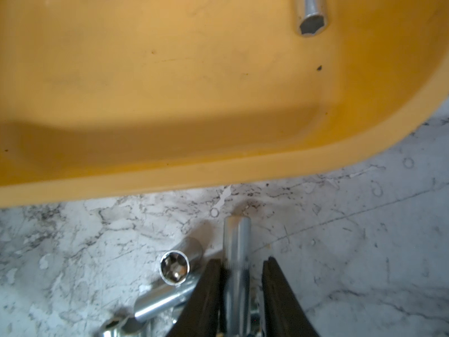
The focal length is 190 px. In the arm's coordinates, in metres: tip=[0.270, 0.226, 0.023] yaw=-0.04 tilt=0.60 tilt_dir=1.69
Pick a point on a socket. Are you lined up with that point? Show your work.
Socket: pixel (236, 247)
Going straight down, the gripper lands at: (244, 272)
Offset right in the picture ≈ -0.003 m
Offset up in the picture ≈ 0.014 m
Picture right, in the arm's axes = (cos(yaw), sin(yaw)) = (cos(-0.04), sin(-0.04)) = (0.999, -0.040)
Picture up, in the arm's axes = (-sin(yaw), cos(yaw)) = (0.040, 0.999)
Move = offset right × picture right + offset up × picture up = -0.003 × (0.999, -0.040) + 0.014 × (0.040, 0.999) = (-0.002, 0.014) m
Goal = tip + move = (0.270, 0.226) + (-0.002, 0.014) = (0.268, 0.240) m
Distance to move = √((-0.002)² + 0.014²) = 0.014 m
Lined up (within 0.02 m)? 0.014 < 0.02, so yes
